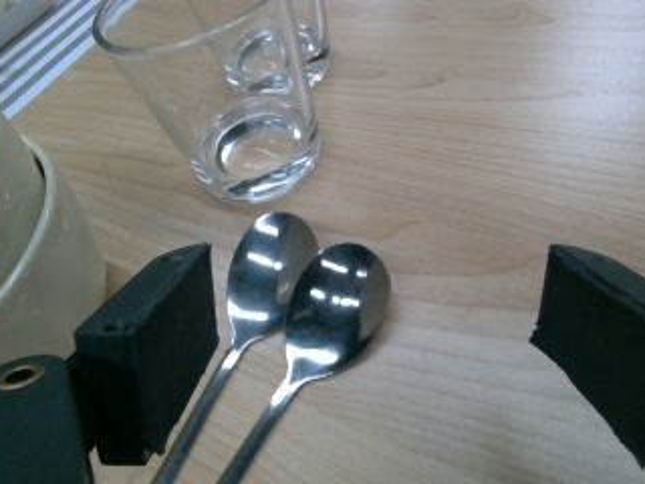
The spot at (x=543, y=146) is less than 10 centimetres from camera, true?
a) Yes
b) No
b
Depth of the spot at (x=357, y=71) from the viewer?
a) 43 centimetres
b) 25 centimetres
b
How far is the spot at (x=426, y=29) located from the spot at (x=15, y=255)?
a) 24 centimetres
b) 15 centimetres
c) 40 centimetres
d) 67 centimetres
a
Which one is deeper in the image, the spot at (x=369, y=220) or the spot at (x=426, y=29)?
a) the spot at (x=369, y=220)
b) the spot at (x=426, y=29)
b
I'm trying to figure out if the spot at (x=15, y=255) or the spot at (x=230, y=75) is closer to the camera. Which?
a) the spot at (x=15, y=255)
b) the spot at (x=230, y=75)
a
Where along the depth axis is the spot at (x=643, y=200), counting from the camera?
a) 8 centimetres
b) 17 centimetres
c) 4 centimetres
b
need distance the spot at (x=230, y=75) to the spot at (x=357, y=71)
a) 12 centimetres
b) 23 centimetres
a
